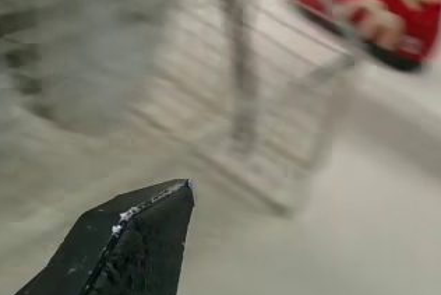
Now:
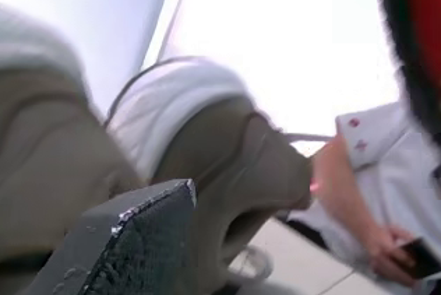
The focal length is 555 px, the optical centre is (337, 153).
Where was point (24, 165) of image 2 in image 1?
out of view
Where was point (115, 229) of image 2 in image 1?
on the gripper
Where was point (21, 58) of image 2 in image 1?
out of view
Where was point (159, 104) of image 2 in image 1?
out of view
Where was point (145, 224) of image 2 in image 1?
on the gripper
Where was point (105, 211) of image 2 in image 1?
on the gripper
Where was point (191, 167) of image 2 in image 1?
out of view
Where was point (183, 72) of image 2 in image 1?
out of view
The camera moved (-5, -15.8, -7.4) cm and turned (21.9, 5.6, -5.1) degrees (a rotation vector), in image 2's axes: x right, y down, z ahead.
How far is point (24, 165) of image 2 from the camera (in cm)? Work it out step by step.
In image 1: out of view, so can't triangulate
Estimated depth: about 15.7 cm
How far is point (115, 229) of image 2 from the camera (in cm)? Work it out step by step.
In image 1: it moves with the camera, so can't triangulate
Estimated depth: about 7.2 cm
